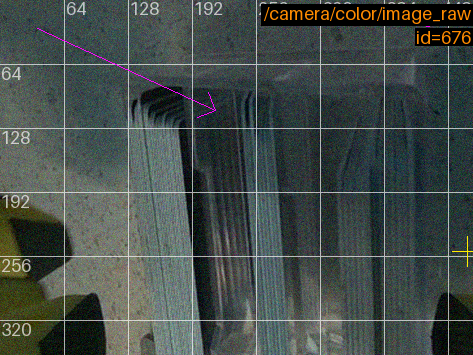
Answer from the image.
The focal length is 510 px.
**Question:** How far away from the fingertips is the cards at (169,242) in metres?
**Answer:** 0.054 m.

